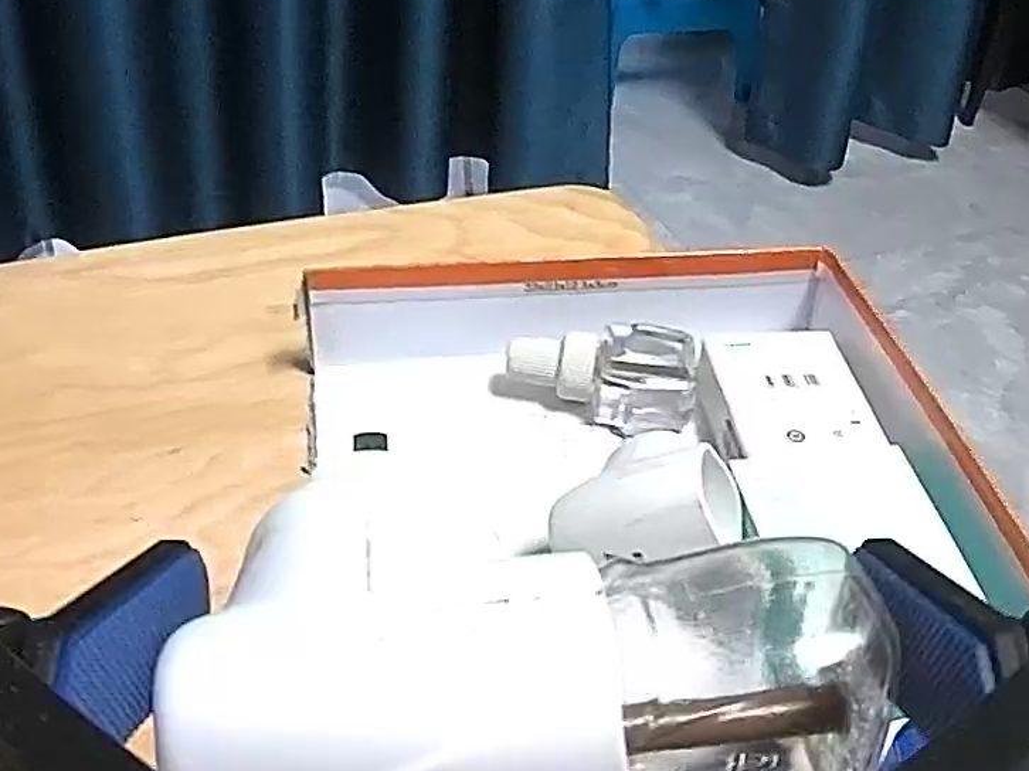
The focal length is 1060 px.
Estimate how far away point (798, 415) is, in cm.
42.2
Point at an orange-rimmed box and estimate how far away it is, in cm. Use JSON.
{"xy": [403, 345], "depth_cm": 48.0}
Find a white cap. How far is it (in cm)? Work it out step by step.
Pixel: (544, 363)
Edge pixels: (505, 363), (595, 370)
Size in pixels = √((595 − 505)² + (370 − 363)²) = 90 px
True size ≈ 4.1 cm
Distance from the camera = focal length × true size / size in pixels = 1060 × 4.1 / 90 = 48.3 cm
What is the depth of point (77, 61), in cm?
104.0
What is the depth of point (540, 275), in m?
0.474
